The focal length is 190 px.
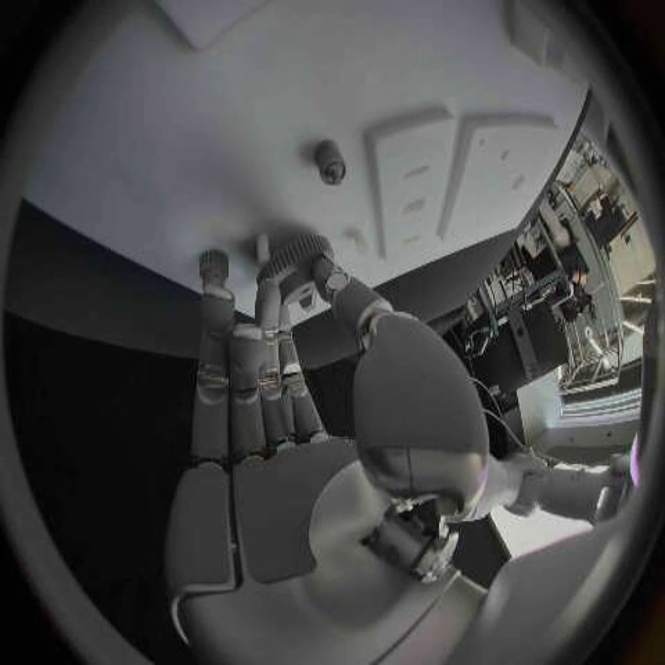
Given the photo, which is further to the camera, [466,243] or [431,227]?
[466,243]

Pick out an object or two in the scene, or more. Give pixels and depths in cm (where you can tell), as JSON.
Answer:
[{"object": "board", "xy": [166, 139]}, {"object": "short dark peg", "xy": [331, 161], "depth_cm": 7.5}]

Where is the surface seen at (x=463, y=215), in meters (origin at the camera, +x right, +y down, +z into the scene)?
(0.134, -0.092, 0.141)

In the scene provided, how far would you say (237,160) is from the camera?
0.235 ft

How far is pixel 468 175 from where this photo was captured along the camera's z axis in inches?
3.89

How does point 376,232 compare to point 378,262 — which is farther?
point 378,262

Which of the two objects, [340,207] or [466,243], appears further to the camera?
[466,243]

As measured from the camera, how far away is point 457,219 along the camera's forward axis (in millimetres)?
146

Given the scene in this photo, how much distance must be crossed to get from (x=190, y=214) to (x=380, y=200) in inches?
4.78

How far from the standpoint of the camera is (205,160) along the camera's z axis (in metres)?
0.07

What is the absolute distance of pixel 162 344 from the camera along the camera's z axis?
0.20m

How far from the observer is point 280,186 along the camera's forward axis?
0.09 metres

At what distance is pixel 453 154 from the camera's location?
8.5 cm

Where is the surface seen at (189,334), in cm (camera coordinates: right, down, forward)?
(-18.3, 0.3, 20.9)

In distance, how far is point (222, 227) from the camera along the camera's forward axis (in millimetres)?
102

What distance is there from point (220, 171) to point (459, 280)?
40.6 cm

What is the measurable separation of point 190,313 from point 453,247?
0.32 metres

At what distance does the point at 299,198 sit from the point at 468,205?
0.15m
